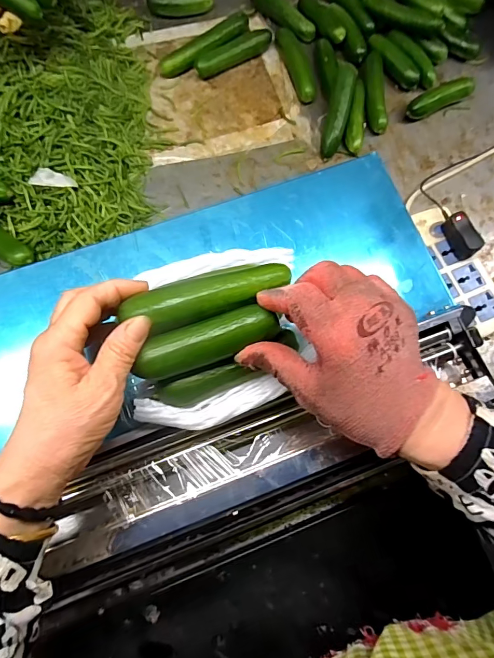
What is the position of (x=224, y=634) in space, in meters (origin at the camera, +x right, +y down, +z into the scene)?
(-0.019, 0.257, 0.335)

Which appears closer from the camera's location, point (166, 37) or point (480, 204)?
point (480, 204)

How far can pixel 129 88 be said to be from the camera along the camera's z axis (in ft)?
1.947

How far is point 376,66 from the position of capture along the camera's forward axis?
59.3 centimetres

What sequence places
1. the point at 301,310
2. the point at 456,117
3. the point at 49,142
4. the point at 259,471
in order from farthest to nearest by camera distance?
the point at 456,117, the point at 49,142, the point at 259,471, the point at 301,310

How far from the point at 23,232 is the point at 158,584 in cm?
45.8

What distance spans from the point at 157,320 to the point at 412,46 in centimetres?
62.8

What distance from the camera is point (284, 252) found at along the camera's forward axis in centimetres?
34.2

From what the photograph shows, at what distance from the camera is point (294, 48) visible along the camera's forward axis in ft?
1.949

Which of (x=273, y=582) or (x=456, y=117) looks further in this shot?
(x=456, y=117)

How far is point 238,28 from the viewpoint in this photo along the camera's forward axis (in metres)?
0.612

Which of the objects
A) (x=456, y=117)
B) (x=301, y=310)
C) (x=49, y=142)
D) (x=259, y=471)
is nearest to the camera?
(x=301, y=310)

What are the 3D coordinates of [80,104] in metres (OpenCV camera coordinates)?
(-0.233, -0.315, 0.558)

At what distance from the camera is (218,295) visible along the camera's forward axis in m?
0.284

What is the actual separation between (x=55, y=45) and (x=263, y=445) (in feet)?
2.070

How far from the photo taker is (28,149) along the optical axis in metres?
0.544

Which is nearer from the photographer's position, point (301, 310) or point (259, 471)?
point (301, 310)

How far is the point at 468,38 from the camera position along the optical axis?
63.4 centimetres

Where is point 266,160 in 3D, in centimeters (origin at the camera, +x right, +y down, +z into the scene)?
(2.9, -24.8, 58.7)

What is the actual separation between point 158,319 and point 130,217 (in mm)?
319

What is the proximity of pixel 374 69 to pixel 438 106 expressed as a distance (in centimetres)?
10.9

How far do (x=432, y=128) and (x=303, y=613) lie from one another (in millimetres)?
655

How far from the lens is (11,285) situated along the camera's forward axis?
357 millimetres
